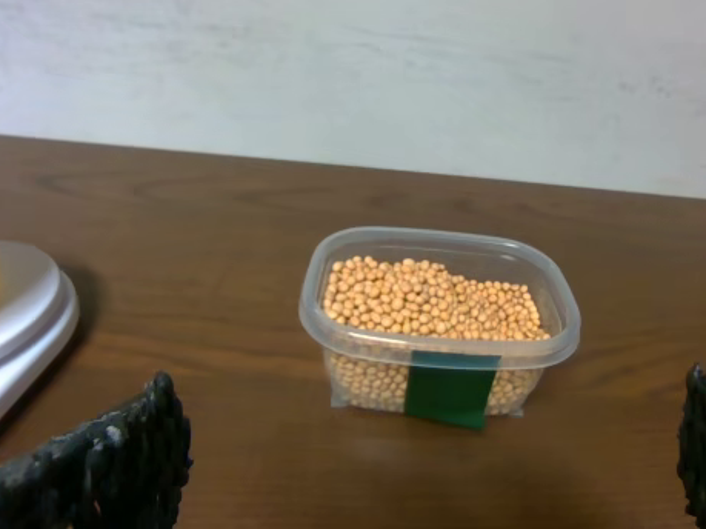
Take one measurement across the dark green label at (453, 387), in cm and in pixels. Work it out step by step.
Real size ≈ 4.5 cm
Edges: (408, 379), (488, 393)
Apparent size = √((488 - 408)² + (393 - 379)²) = 81 px
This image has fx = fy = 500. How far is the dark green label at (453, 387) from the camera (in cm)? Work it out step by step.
Distance = focal length × real size / apparent size = 500 × 4.5 / 81 = 27.8 cm
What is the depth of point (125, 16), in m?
0.52
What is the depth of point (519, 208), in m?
0.56
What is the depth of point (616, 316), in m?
0.41
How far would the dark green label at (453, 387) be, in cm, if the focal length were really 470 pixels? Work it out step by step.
Distance = focal length × real size / apparent size = 470 × 4.5 / 81 = 26.1 cm
